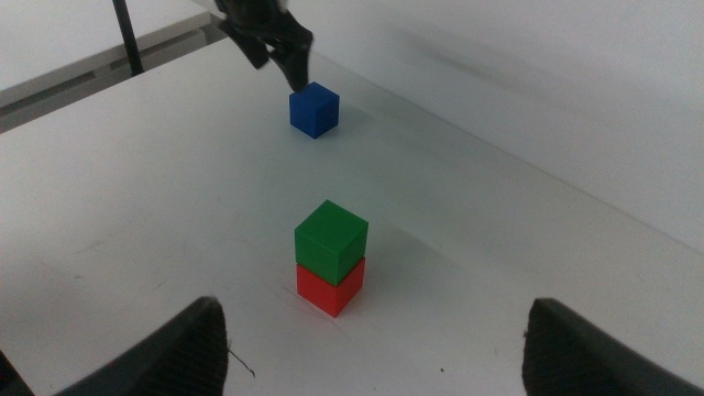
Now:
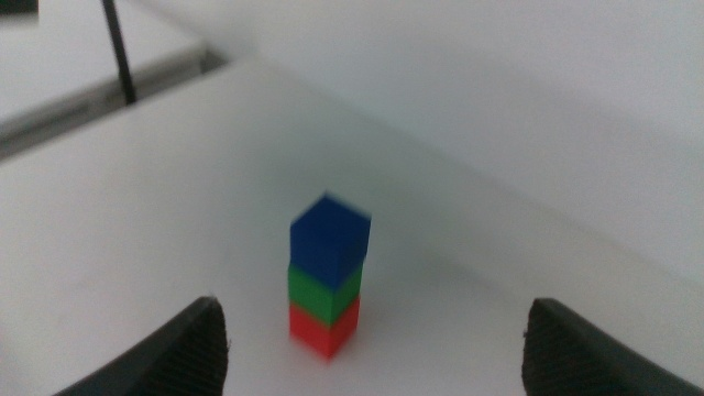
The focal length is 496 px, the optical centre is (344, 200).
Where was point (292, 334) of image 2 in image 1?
[299, 295]
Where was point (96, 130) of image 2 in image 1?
[104, 99]
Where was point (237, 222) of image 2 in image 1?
[244, 189]
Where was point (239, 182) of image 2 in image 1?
[246, 149]
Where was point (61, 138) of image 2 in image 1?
[70, 107]
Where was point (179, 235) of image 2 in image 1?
[189, 202]
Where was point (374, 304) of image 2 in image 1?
[378, 266]
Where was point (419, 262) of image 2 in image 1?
[422, 226]
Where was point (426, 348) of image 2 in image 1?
[428, 307]
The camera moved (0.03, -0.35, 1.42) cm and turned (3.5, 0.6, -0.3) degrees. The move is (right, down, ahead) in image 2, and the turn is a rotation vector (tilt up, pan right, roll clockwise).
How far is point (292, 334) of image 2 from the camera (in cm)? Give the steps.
Match in image 1: (299, 295)
Lens distortion: small
Corrected for the turn = (299, 295) rotated by (-3.5, -0.6, 0.3) degrees = (293, 327)
Disparity in y = 327 - 334 = -7 px, too small to triangulate
Estimated depth: about 49.9 cm
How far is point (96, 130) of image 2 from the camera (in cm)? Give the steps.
Match in image 1: (104, 99)
Lens distortion: small
Corrected for the turn = (104, 99) rotated by (-3.5, -0.6, 0.3) degrees = (101, 129)
Disparity in x = 101 - 96 = 5 px, too small to triangulate
Estimated depth: about 72.9 cm
